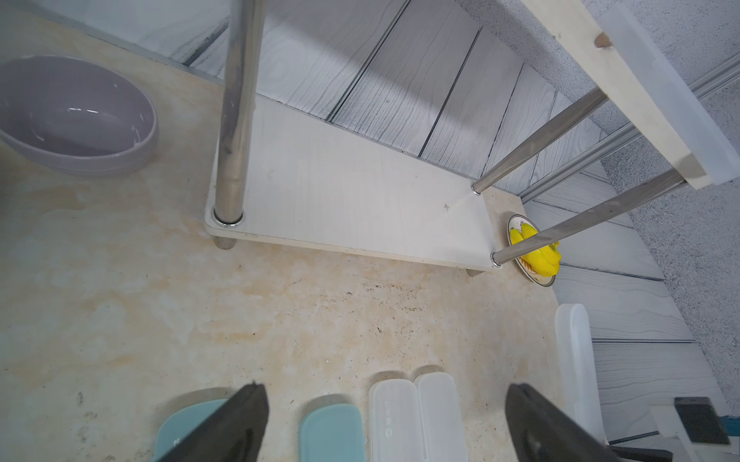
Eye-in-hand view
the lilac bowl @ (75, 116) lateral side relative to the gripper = left
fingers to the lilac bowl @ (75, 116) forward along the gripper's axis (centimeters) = 23.6
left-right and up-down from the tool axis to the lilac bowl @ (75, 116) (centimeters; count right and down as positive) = -31.6, -7.8
